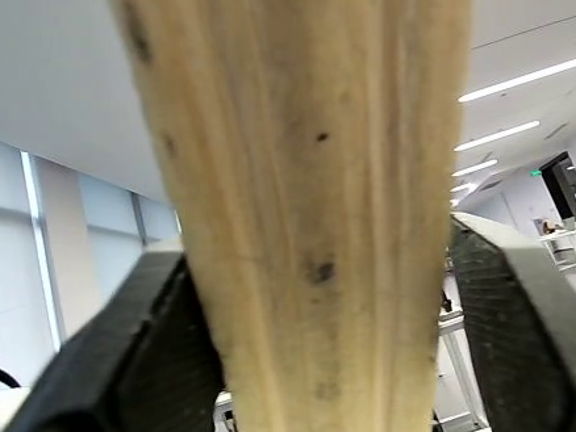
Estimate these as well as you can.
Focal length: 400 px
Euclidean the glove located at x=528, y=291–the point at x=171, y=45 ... glove not visible
